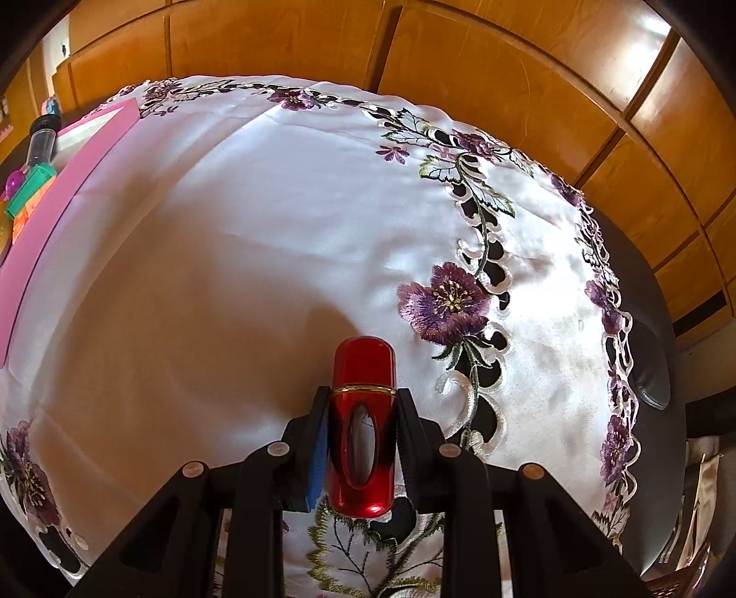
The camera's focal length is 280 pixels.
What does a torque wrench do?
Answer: It tightens a bolt or nut to a set amount of torque.
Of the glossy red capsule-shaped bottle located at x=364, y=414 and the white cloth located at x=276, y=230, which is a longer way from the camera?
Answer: white cloth
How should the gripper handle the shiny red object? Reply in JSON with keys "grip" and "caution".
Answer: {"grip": "Hold it by both sides with gentle, even pressure", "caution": "The smooth, glossy surface may slip, so move it slowly and keep it upright"}
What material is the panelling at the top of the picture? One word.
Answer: Wood
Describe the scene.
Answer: A black two-fingered gripper holds a glossy, rounded object above a table covered with an embroidered cloth. A pink-edged tray or box with colourful items sits at the left. Wooden panelling and a dark chair are visible behind the table.
